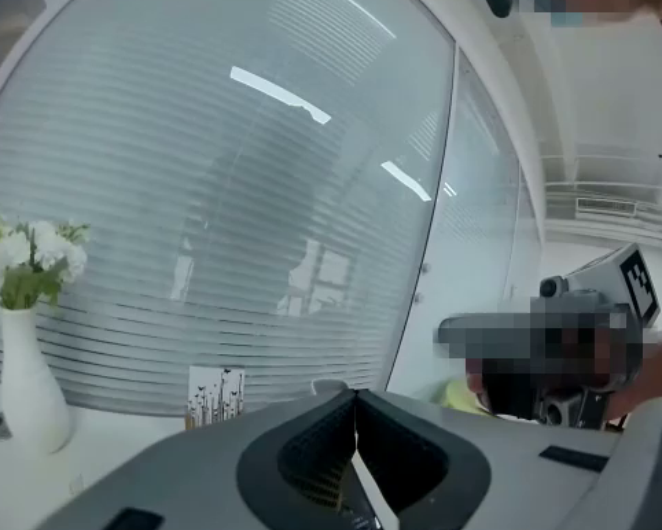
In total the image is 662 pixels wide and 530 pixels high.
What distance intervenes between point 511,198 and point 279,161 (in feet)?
5.006

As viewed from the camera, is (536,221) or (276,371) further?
(536,221)

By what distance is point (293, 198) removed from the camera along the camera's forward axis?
0.401m

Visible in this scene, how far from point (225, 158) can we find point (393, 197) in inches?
15.70

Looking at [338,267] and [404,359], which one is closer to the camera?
[338,267]

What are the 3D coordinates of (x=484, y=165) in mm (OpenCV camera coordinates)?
(726, -511, 820)

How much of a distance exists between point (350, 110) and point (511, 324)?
1.764ft

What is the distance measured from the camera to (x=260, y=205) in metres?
0.372

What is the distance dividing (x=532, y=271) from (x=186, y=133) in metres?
2.982

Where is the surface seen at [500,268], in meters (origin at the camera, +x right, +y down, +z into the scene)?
(1.054, -0.005, 1.056)

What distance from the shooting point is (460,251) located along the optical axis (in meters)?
0.730

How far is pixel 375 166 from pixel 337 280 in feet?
0.981

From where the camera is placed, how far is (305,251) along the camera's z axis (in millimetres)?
425

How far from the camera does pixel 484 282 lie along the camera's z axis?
35.86 inches

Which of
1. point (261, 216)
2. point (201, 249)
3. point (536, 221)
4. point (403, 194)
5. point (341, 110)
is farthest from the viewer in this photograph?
point (536, 221)

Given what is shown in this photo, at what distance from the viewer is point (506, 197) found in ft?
3.378

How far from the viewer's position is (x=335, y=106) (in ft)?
1.385

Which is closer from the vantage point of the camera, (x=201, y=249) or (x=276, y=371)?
(x=201, y=249)

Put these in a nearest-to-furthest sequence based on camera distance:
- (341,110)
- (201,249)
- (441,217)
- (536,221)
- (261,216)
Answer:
(201,249)
(261,216)
(341,110)
(441,217)
(536,221)

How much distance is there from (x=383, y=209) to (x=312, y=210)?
0.652 feet

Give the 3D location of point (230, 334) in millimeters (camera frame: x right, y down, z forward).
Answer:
(-191, 125, 359)

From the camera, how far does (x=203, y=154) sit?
1.022 ft

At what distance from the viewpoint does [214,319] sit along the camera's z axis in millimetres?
344
